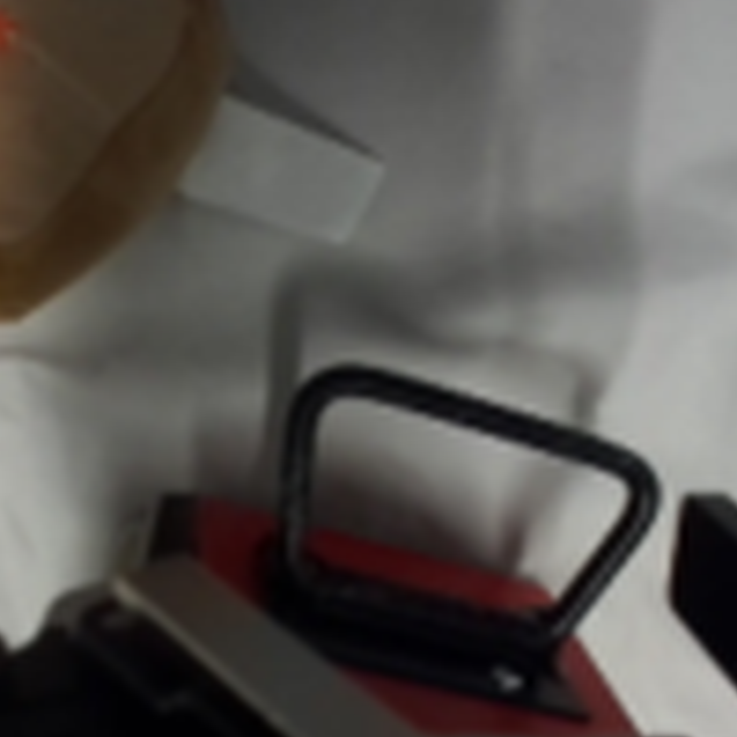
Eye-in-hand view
Can you tell how far the black loop handle seen at column 460, row 526 is from the camera?
(A) 29.7cm
(B) 14.2cm

A

Need to know if the surface at column 187, row 136 is further from the camera than the surface at column 438, row 70.
(A) Yes
(B) No

B

whether the surface at column 84, row 77 is farther from the viewer than the surface at column 659, row 106
(A) Yes
(B) No

B

Distance to the surface at column 62, row 394 exceeds distance to the surface at column 195, row 99 by how much?
(A) 6.9cm
(B) 4.8cm

A

